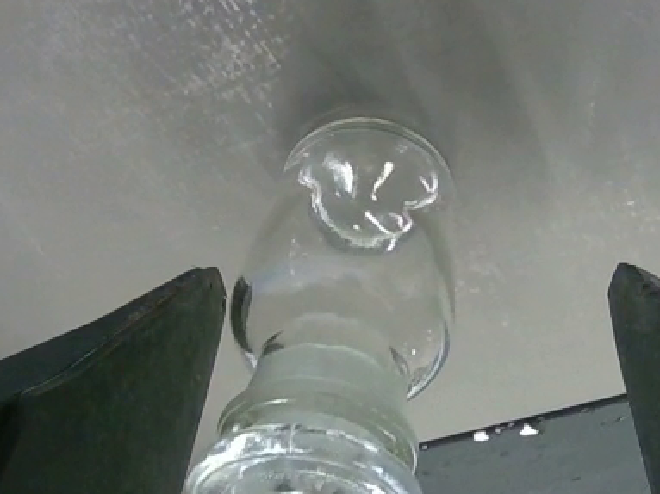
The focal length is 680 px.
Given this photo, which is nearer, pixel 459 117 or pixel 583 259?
pixel 459 117

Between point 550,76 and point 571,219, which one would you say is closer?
point 550,76

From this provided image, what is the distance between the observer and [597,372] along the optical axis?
8.26 inches

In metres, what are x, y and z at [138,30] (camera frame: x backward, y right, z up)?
(-0.159, -0.044, 0.051)

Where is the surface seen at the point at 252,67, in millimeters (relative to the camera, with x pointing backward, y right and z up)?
(-160, -18, 43)

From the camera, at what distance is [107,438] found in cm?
10.3

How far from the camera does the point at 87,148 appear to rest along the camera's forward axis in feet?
0.606

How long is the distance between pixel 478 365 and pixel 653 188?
83mm

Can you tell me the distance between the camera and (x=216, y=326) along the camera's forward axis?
153 mm

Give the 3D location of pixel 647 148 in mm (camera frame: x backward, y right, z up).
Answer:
(-155, 77, 24)

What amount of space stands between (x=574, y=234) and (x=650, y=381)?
6.5 centimetres

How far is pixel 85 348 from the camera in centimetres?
10.3

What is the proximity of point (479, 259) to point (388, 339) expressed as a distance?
0.068 m

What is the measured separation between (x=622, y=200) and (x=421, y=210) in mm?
54

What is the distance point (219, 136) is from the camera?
0.175 metres

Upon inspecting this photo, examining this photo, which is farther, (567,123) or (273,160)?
(273,160)

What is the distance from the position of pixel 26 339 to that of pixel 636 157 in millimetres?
205

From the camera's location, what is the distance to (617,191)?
0.165 metres

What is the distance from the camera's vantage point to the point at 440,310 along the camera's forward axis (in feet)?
0.479

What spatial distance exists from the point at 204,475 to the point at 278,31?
9.6 centimetres

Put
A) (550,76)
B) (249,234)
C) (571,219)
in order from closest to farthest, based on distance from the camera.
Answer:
1. (550,76)
2. (571,219)
3. (249,234)

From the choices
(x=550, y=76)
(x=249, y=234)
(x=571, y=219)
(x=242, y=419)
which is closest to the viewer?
(x=242, y=419)

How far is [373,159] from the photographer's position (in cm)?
16.0
